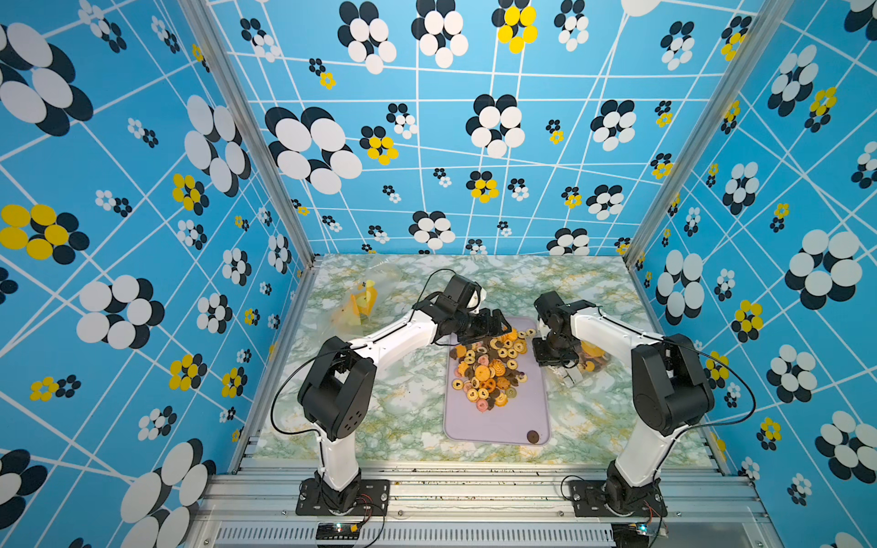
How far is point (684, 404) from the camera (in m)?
0.49
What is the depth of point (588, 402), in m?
0.90
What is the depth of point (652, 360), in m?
0.50
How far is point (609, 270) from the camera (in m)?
1.20
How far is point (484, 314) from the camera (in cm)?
79.0
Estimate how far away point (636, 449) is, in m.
0.59
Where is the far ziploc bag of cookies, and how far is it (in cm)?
(372, 297), 102.6 cm
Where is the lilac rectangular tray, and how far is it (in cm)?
(465, 423), 85.4 cm
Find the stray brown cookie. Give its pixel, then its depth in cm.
(533, 436), 83.2 cm
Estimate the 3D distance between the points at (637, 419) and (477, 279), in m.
0.69
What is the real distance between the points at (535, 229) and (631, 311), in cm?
40.9
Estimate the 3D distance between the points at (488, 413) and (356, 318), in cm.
45.5
